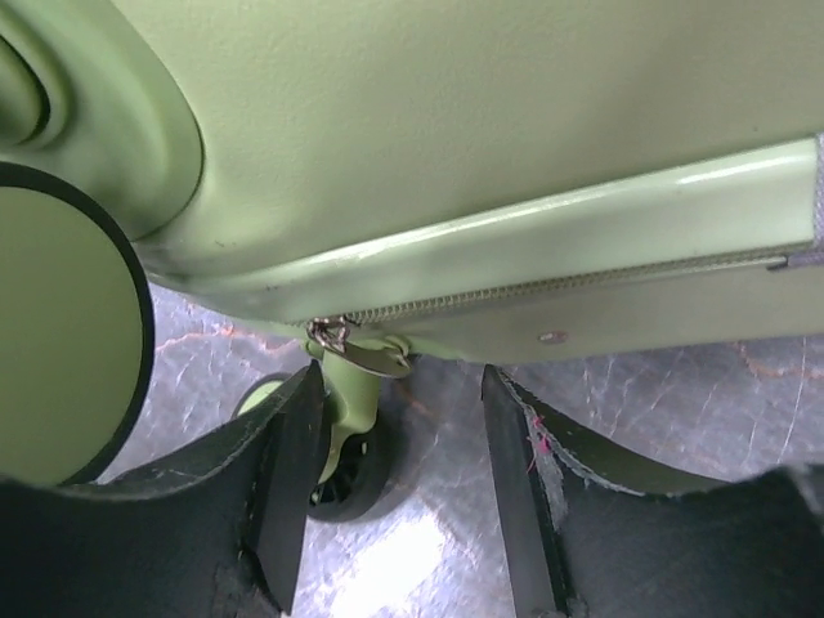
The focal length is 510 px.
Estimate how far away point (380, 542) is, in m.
0.213
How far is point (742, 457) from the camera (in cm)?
17.6
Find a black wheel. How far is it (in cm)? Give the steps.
Position in the image: (350, 492)
Edge pixels: (328, 522), (389, 428)
Size in the image = √((389 - 328)² + (522 - 428)²) = 112 px
Real size ≈ 4.7 cm
Distance from the camera = focal length × real size / size in the image = 510 × 4.7 / 112 = 21.4 cm
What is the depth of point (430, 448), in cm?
22.1
